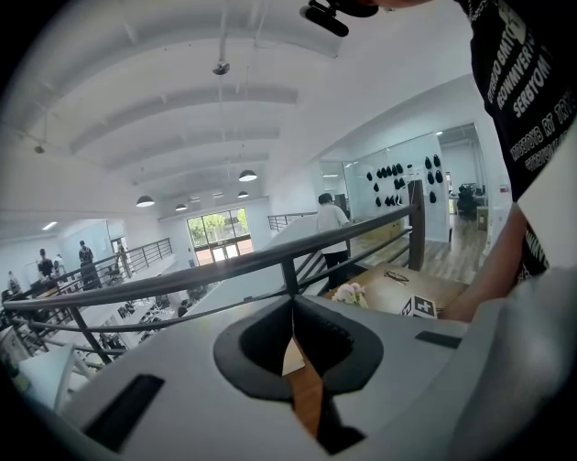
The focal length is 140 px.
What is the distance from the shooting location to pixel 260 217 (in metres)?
6.301

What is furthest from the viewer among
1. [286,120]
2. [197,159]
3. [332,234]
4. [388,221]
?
[197,159]

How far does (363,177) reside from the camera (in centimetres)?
372.4

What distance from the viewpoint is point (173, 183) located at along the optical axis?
14.635 ft

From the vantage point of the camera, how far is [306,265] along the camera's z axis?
2.352 m

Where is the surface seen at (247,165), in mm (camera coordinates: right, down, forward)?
(-1683, -2701, 5266)

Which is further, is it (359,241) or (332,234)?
(359,241)

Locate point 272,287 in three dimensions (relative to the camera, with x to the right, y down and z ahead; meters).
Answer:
(-0.262, 0.938, 2.163)

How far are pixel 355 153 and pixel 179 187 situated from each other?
21.737 ft

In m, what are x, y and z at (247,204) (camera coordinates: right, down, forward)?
(-1.826, -1.170, 6.003)

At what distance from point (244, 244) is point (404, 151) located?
6606 millimetres

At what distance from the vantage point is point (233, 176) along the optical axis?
5.436 m

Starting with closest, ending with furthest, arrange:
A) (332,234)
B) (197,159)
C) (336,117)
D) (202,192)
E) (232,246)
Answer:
1. (332,234)
2. (336,117)
3. (197,159)
4. (202,192)
5. (232,246)

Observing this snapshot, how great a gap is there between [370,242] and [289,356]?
11.903ft

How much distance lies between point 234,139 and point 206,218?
142.14 inches

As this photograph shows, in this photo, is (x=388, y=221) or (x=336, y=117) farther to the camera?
(x=336, y=117)

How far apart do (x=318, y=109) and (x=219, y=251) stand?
6215 mm

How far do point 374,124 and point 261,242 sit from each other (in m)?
5.892

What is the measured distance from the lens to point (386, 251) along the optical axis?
2514 mm

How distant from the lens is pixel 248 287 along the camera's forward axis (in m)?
2.063

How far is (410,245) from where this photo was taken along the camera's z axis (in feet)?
3.926

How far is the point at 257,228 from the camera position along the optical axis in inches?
247.96

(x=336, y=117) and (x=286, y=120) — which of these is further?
(x=286, y=120)
